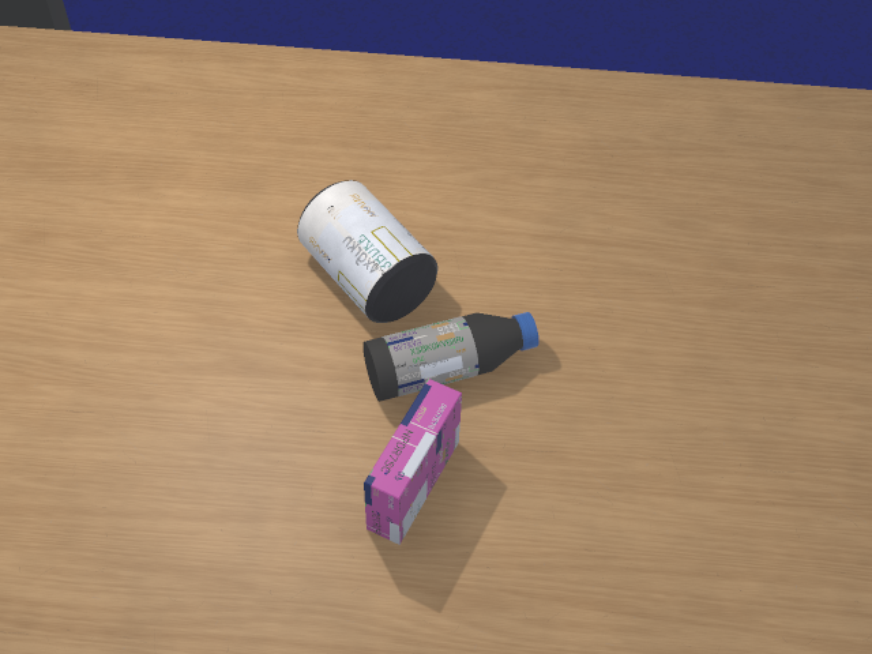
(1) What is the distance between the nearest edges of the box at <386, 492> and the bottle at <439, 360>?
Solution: 1.0 inches.
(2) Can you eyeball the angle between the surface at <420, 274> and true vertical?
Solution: 0 degrees.
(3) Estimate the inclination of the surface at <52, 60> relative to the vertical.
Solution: 90 degrees.
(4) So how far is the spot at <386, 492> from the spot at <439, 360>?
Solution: 5.6 inches.
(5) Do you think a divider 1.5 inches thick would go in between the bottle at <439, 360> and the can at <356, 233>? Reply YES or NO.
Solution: NO.
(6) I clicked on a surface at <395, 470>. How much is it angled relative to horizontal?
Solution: 0 degrees.
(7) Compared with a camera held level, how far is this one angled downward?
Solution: 54 degrees.
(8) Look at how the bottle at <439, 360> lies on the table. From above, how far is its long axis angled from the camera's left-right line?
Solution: 18 degrees.
